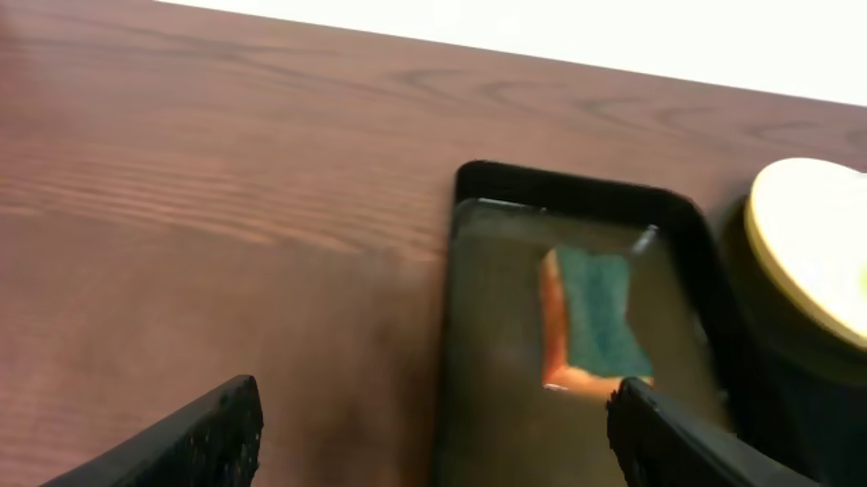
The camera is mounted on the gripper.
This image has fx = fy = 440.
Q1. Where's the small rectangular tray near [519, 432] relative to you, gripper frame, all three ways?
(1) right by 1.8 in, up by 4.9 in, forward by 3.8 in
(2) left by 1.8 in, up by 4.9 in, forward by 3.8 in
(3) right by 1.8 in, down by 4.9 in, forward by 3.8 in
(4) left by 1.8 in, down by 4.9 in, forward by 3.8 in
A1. (3) right by 1.8 in, down by 4.9 in, forward by 3.8 in

